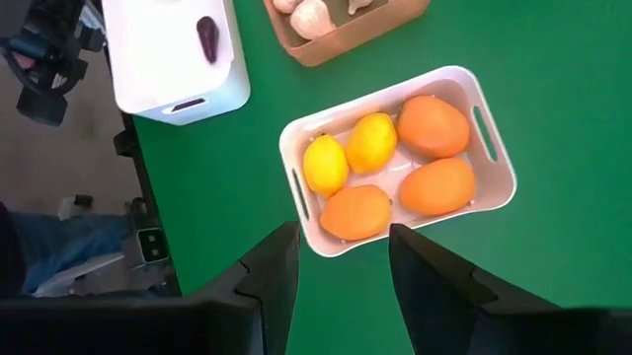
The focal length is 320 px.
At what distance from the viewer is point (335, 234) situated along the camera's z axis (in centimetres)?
33.1

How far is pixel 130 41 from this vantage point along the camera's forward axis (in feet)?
1.235

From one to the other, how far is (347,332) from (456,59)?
0.343 m

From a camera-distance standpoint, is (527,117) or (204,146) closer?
(527,117)

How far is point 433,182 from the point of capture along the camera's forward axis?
314mm

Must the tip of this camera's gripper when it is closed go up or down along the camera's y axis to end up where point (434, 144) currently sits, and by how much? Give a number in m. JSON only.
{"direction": "up", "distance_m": 0.053}

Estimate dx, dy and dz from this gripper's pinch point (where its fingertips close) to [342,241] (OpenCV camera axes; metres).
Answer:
(0.015, 0.046, 0.225)

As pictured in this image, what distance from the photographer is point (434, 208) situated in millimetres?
313

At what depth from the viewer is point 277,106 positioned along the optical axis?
41.1 cm

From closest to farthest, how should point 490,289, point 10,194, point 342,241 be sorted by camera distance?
point 490,289, point 342,241, point 10,194

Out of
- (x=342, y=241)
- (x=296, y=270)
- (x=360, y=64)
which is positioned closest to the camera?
(x=296, y=270)

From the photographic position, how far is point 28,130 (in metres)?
1.471

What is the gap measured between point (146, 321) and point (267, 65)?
0.421 meters

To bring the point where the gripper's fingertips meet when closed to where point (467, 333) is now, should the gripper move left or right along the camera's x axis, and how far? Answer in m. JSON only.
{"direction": "right", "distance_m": 0.019}

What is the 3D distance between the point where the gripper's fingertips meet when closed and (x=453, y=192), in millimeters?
234

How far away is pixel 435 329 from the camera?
7.4 centimetres

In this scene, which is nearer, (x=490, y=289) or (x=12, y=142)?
(x=490, y=289)

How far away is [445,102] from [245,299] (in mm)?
326

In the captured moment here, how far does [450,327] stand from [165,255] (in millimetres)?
414

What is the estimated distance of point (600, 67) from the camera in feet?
1.127

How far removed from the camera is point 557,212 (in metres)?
0.339

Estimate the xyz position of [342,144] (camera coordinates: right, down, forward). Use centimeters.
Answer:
(2.8, -3.9, 36.3)

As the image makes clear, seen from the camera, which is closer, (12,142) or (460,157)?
(460,157)

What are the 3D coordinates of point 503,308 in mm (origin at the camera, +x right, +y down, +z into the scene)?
(33, 23, 56)

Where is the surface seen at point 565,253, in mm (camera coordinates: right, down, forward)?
(261, 79, 334)

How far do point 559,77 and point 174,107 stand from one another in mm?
435

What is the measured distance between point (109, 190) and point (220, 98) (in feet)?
4.087
